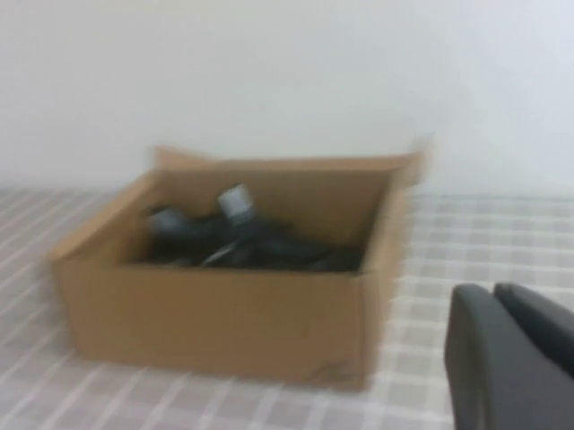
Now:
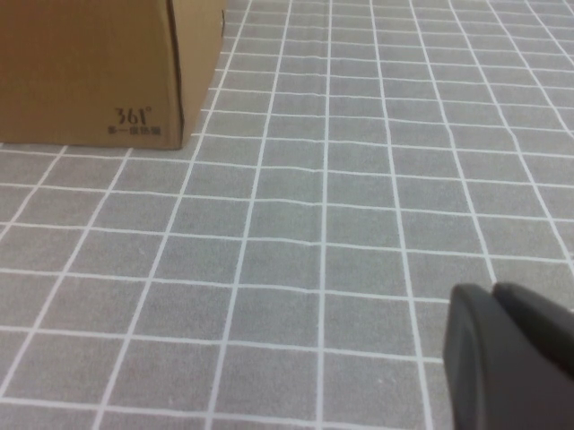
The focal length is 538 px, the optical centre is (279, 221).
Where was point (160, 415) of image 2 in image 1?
out of view
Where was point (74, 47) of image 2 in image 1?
[293, 320]
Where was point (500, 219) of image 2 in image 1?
out of view
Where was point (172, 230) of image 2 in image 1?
out of view
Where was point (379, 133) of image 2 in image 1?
hidden
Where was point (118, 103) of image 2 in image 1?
[321, 356]
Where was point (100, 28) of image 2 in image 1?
[313, 309]
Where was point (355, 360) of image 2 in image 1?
out of view
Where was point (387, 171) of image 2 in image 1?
out of view
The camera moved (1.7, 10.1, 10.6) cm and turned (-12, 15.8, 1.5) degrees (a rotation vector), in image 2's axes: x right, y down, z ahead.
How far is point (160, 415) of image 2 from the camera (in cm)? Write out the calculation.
In image 1: out of view, so can't triangulate
Estimated depth ≈ 24.1 cm
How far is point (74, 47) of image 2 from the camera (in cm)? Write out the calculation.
In image 1: (293, 320)
Lens distortion: small
Without the rotation = (293, 320) rotated by (12, -15.8, -1.5) degrees = (143, 208)
Parallax in y = 208 - 47 = 161 px
Pixels from centre = 208 - 221 = -13 px
Depth = (focal length × move down - pixels from centre × move ahead) / parallax = (538 × 10.1 - (-13) × 10.6) / 161 = (5433.8 - (-137.8)) / 161 = 5571.6 / 161 = 34.6 cm
